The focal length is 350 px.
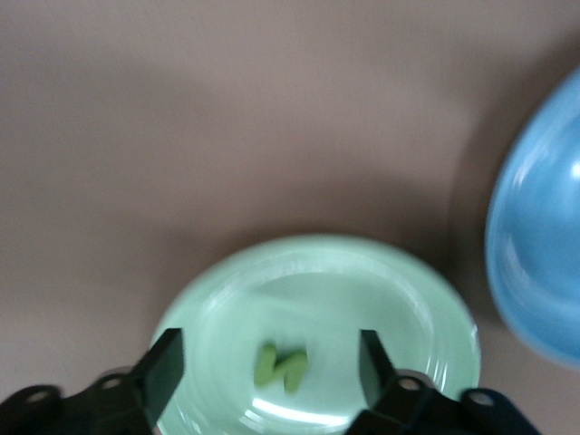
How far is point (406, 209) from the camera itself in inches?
7.93

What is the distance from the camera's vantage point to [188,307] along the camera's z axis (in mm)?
193

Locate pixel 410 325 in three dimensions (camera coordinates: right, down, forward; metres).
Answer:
(0.073, 0.065, 0.217)

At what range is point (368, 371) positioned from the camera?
0.135 meters

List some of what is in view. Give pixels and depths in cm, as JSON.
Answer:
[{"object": "pale green plate", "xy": [408, 308], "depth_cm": 21.1}]

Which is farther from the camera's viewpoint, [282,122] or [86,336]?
[86,336]

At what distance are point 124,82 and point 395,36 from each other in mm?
137

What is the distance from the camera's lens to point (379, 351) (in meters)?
0.133

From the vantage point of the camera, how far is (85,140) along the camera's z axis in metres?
0.182

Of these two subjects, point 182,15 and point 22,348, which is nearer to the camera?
point 182,15

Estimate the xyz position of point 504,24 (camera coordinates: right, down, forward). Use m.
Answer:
(0.105, -0.098, 0.172)

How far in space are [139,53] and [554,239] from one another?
247mm

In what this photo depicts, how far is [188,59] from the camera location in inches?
6.77

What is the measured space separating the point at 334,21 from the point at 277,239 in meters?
0.117

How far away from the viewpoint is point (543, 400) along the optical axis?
252 mm

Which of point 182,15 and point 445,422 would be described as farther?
point 182,15

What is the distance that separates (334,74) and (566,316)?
201 mm

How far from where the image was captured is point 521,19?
0.172 metres
